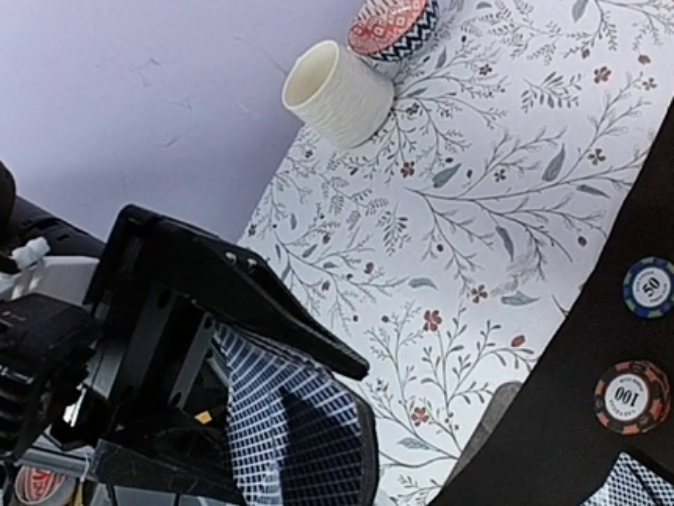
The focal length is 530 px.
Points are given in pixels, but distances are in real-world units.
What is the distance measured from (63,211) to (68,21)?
24.7 centimetres

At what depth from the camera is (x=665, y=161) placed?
1.052ft

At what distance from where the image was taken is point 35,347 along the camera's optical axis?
10.5 cm

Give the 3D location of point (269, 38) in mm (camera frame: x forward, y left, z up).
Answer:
(700, 88, 301)

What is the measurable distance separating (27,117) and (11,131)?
2.6cm

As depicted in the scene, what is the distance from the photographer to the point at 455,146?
481mm

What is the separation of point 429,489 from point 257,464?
0.240 metres

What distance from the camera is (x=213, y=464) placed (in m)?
0.186

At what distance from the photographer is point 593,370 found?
0.310m

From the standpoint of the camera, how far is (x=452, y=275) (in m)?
0.427

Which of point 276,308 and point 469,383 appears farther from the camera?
point 469,383

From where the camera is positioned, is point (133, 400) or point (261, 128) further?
point (261, 128)

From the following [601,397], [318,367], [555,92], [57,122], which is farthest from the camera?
[57,122]

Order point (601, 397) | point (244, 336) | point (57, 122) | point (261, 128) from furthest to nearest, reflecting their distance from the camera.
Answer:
1. point (261, 128)
2. point (57, 122)
3. point (601, 397)
4. point (244, 336)

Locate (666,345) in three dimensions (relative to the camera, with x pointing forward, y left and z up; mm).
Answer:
(281, -203, -52)

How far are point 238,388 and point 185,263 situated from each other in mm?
48

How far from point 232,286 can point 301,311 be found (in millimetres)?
37

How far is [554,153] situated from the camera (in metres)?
0.398

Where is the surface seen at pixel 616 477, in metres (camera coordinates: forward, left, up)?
(0.264, -0.167, -0.126)

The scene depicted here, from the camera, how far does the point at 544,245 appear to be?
376mm

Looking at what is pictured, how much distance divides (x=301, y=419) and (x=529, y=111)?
379mm

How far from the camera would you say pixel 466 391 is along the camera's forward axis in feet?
1.231

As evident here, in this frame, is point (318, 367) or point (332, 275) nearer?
point (318, 367)
